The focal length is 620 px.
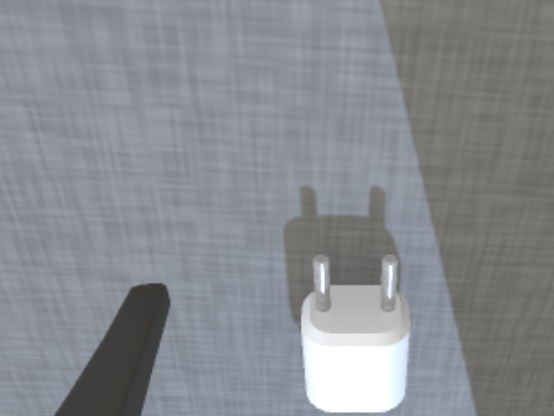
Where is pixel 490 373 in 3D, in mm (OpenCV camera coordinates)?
(75, 58, 210)

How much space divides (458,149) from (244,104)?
0.057m

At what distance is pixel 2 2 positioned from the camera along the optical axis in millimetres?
155

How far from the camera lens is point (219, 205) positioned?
18.1cm

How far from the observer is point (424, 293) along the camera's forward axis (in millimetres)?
192

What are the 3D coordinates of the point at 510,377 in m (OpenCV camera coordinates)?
(0.082, 0.060, 0.210)

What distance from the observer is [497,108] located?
0.505 ft

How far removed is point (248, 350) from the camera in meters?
0.214

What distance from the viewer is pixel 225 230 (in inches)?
7.30

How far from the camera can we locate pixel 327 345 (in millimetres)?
173

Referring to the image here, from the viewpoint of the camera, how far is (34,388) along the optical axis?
0.236 m

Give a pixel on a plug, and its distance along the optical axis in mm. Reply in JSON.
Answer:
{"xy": [355, 341], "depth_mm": 172}
